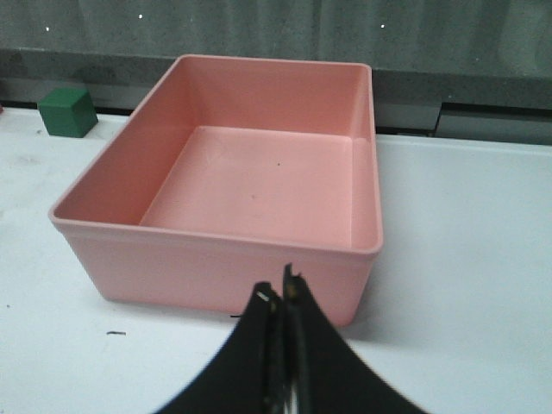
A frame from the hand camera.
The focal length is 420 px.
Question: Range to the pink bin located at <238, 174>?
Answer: 50.8 cm

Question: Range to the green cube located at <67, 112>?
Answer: 55.1 cm

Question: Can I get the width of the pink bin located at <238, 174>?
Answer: 23.6 cm

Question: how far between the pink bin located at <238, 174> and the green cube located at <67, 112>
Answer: 24.1 cm

